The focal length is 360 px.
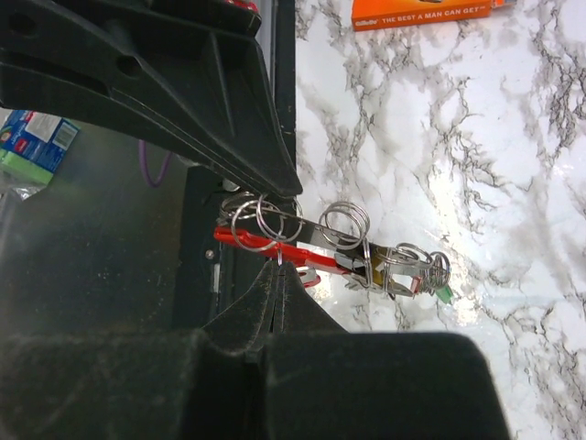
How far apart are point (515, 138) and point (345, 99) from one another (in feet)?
0.685

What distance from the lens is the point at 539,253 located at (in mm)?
344

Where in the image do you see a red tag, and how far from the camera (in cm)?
(286, 248), 17.0 cm

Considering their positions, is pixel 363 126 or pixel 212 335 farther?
pixel 363 126

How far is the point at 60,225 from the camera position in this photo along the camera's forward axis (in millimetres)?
566

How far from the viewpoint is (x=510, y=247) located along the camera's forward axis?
354mm

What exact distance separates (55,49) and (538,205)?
0.407 m

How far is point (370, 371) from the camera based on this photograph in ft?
0.103

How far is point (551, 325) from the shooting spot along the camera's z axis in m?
0.321

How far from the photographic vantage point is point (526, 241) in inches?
13.84

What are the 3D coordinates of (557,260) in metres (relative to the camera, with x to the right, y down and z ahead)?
(0.249, 0.037, 0.337)

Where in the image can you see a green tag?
(445, 293)

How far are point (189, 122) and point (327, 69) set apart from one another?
415 millimetres

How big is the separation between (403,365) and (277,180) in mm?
126

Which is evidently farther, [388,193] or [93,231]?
[93,231]

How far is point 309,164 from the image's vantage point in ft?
1.515

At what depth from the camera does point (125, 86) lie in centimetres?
13.6

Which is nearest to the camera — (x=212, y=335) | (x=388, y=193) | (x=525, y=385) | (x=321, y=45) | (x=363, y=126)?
(x=212, y=335)

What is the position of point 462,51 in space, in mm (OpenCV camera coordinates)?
(210, -213, 447)
